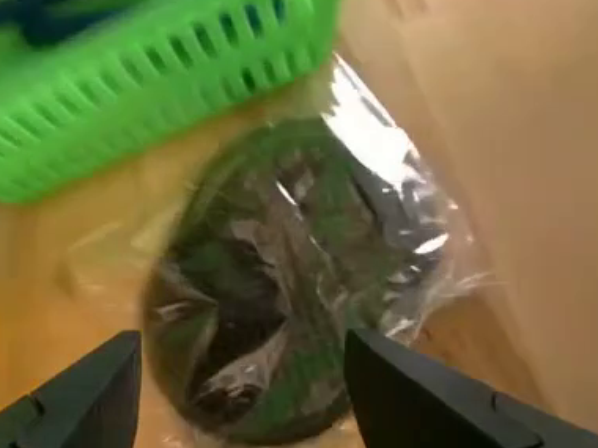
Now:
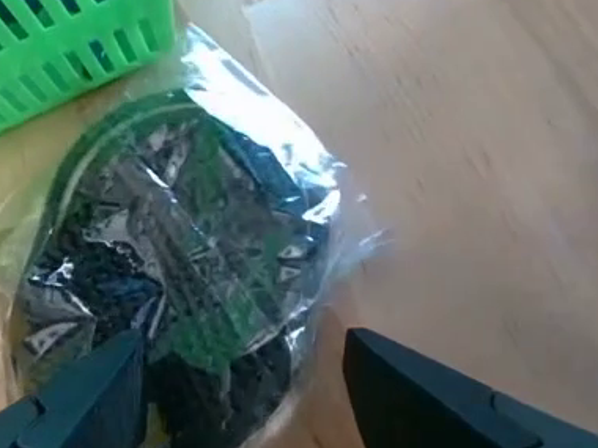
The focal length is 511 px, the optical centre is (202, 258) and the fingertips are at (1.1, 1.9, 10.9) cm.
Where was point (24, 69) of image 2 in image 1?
[200, 85]
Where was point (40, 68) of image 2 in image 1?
[213, 84]
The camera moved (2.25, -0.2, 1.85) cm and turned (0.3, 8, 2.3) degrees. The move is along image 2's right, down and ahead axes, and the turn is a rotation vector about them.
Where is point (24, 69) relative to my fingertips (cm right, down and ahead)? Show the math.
Match in image 1: (200, 85)
Lens distortion: small
Without the rotation = (200, 85) rotated by (-0.3, -8, -2.3) degrees = (121, 88)
Shift in x = 121 - 24 = 97 px
Pixels from centre = 121 - 202 = -81 px
Depth = (focal length · move right - pixels from centre · move ahead) / shift = (511 · 2.25 - (-81) · 1.85) / 97 = (1149.75 - (-149.85)) / 97 = 1299.6 / 97 = 13.4 cm
Right of the camera = (x - centre x) · depth / focal length = (24 - 202) · 13.4 / 511 = -4.7 cm
Down from the camera = (y - centre y) · depth / focal length = (69 - 258) · 13.4 / 511 = -5.0 cm
From the fingertips = (right, down, depth) - fingertips = (-4.7, -5.0, 13.4) - (1.1, 1.9, 10.9) = (-5.8, -6.9, 2.5) cm
Between the fingers? no
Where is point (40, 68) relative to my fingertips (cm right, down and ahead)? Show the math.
Match in image 1: (213, 84)
Lens distortion: small
Without the rotation = (213, 84) rotated by (-0.3, -8, -2.3) degrees = (134, 87)
Shift in x = 134 - 40 = 94 px
Pixels from centre = 134 - 202 = -68 px
Depth = (focal length · move right - pixels from centre · move ahead) / shift = (511 · 2.25 - (-68) · 1.85) / 94 = (1149.75 - (-125.8)) / 94 = 1275.55 / 94 = 13.6 cm
Right of the camera = (x - centre x) · depth / focal length = (40 - 202) · 13.6 / 511 = -4.3 cm
Down from the camera = (y - centre y) · depth / focal length = (68 - 258) · 13.6 / 511 = -5.1 cm
From the fingertips = (right, down, depth) - fingertips = (-4.3, -5.1, 13.6) - (1.1, 1.9, 10.9) = (-5.4, -7.0, 2.7) cm
Between the fingers? no
